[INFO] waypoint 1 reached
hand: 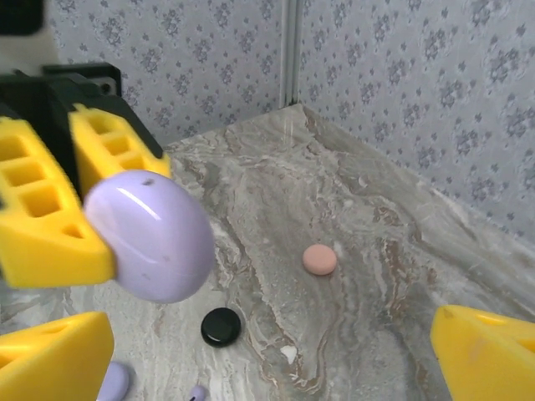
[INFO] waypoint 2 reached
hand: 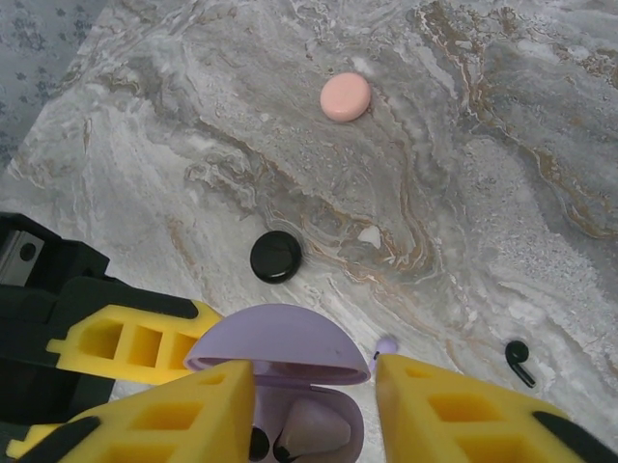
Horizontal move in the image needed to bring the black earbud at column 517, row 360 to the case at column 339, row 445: left.
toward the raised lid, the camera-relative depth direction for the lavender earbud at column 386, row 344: closer
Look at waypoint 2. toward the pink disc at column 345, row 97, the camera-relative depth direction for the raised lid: farther
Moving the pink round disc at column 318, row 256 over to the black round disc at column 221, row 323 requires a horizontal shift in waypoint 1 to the left.
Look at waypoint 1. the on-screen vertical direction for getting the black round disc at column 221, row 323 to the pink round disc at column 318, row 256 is up
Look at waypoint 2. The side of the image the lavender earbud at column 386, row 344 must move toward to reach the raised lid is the left.
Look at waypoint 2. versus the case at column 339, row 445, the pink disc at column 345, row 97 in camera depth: farther
